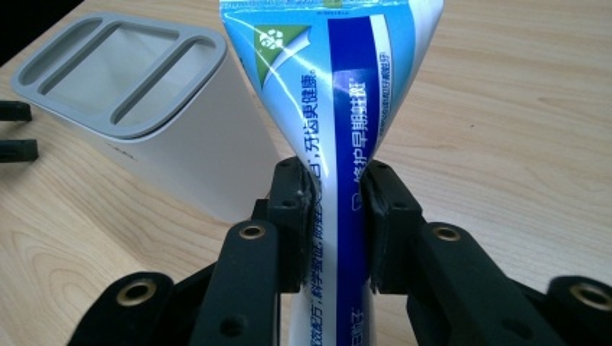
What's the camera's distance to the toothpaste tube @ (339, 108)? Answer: 3.1 in
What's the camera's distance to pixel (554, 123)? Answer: 8.5 in
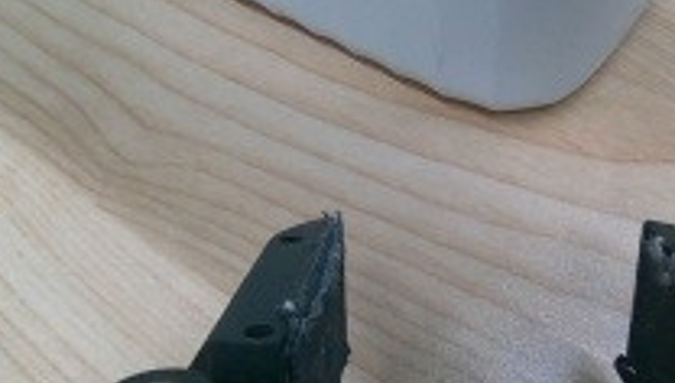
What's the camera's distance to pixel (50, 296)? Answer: 5.1 in
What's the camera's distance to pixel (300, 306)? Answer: 3.0 in
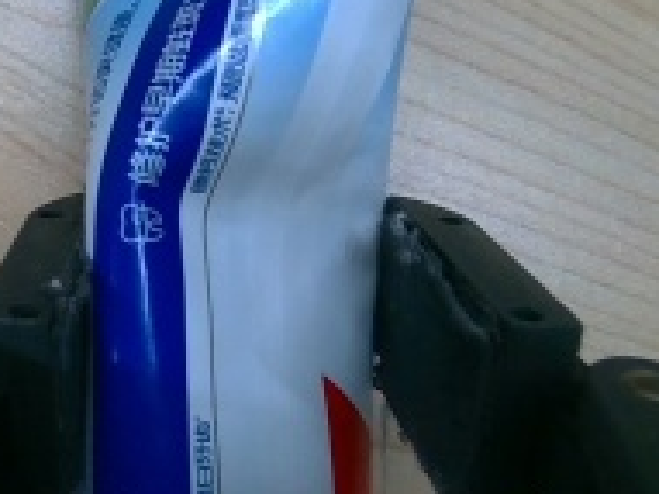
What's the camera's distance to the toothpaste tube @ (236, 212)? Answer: 3.1 in
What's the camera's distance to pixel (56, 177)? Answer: 4.4 in
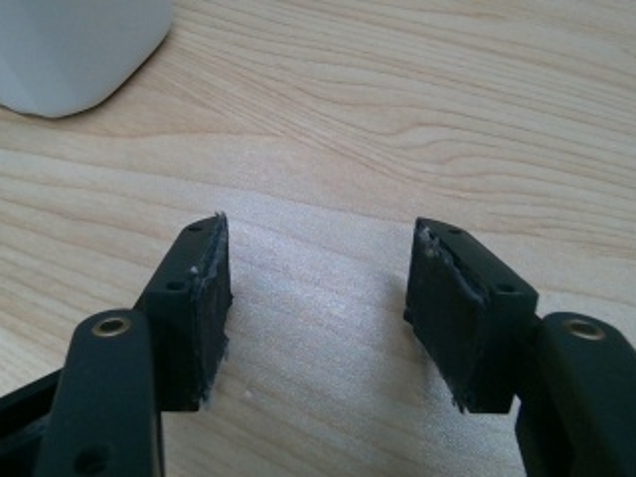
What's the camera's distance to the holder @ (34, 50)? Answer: 4.4 in
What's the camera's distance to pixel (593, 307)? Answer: 4.5 in
